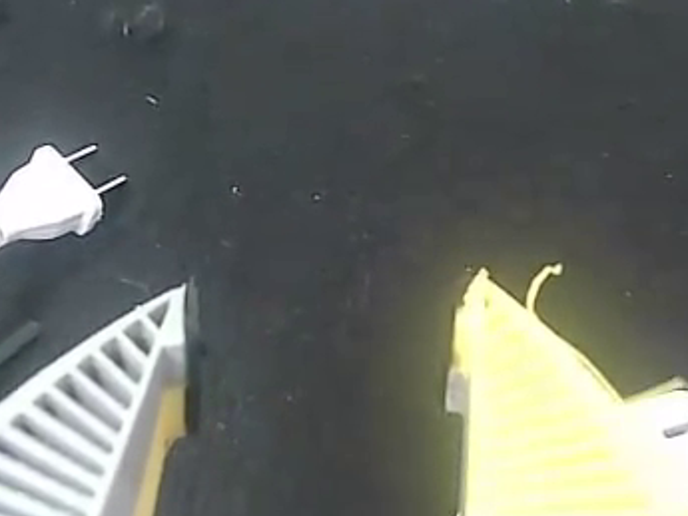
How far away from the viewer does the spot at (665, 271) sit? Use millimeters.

247 mm.

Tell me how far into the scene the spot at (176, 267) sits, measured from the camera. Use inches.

Approximately 9.4 in.

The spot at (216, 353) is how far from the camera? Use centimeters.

The depth is 22.5 cm.

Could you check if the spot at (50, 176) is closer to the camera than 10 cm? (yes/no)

no

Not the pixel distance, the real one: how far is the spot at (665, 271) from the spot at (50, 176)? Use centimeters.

That's roughly 16.4 cm.

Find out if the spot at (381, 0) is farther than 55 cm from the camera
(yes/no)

no

